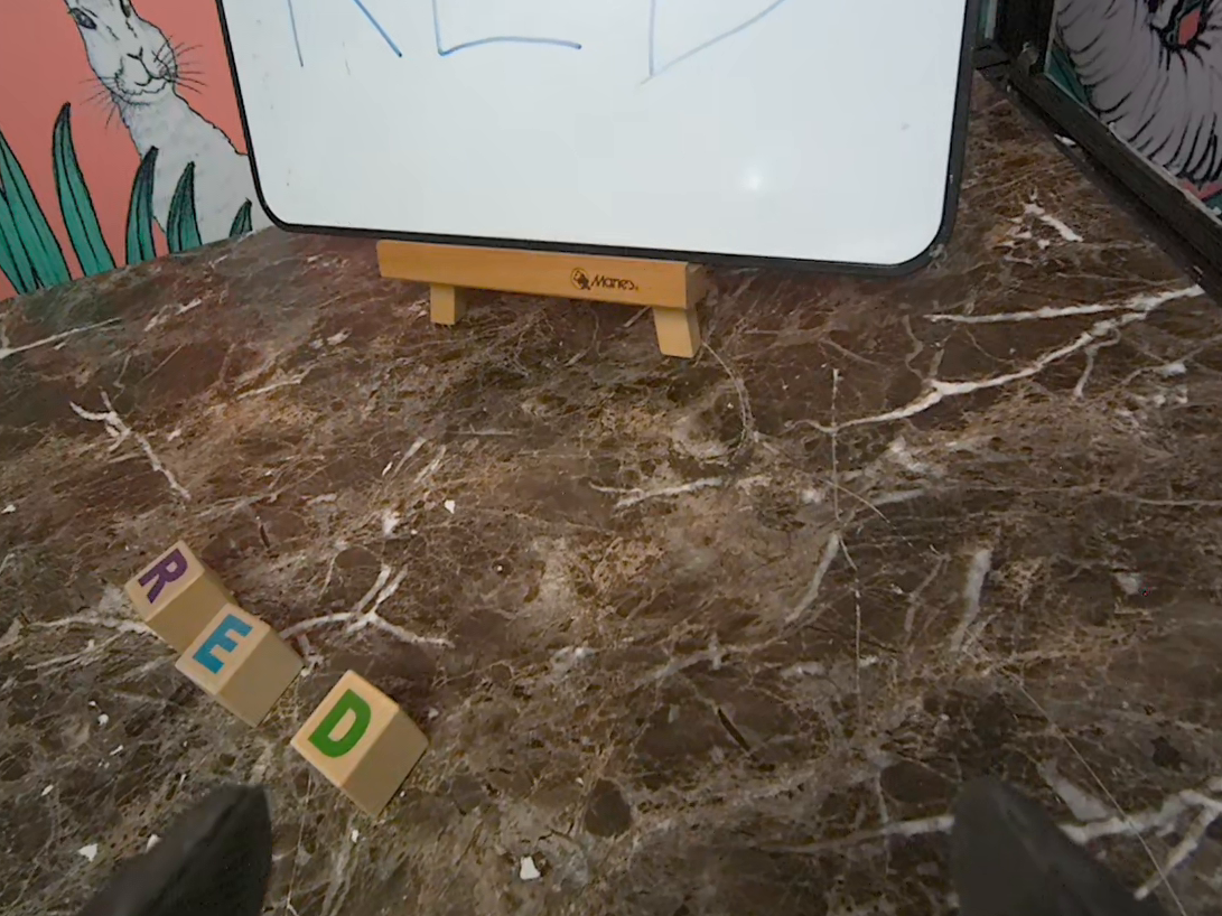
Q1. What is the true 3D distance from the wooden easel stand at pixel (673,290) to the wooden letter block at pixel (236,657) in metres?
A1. 0.236

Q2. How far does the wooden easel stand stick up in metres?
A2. 0.058

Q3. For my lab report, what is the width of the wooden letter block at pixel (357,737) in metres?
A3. 0.040

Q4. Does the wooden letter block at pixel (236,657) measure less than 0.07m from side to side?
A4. yes

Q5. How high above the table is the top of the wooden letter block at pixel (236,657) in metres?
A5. 0.031

